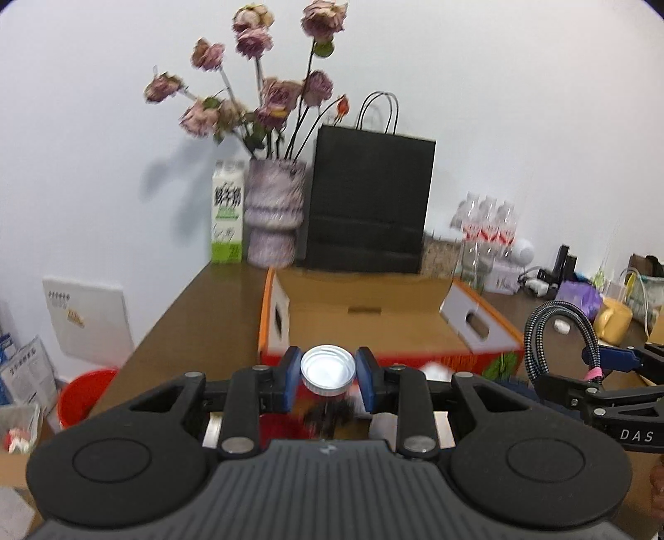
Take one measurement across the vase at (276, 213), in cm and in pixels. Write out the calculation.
True size ≈ 12.9 cm
Edges: (244, 212), (302, 214)
Apparent size = √((302 − 244)² + (214 − 212)²) = 58 px
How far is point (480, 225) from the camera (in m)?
0.74
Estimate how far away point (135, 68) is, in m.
0.59
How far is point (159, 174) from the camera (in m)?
0.71
